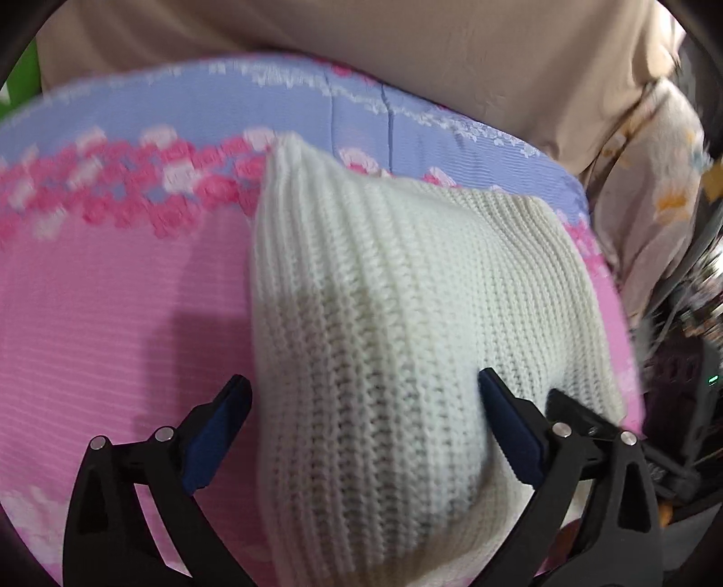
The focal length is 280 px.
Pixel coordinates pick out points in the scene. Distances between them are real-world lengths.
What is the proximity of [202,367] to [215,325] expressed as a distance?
0.024m

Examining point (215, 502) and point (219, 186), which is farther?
point (219, 186)

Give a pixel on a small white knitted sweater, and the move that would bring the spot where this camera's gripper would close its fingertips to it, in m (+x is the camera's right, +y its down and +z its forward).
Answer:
[398, 316], offset (0.012, -0.028, -0.043)

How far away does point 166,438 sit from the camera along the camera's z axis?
0.058m

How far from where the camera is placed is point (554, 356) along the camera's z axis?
0.123 meters

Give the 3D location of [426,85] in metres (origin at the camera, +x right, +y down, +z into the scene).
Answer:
(0.106, -0.344, 0.350)

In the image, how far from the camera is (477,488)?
0.235ft

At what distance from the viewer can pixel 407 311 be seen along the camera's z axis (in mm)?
89

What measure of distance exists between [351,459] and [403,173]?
247mm

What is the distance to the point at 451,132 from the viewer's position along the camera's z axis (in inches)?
13.08

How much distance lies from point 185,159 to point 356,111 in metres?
0.201

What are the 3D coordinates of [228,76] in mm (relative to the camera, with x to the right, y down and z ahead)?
(-150, -247, 213)

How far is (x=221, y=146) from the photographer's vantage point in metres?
0.187

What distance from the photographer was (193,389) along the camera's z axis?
0.361ft

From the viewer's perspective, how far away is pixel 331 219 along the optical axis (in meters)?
0.106

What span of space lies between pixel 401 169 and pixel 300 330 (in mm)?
216

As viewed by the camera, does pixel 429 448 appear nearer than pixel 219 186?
Yes

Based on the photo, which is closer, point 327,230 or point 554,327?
point 327,230
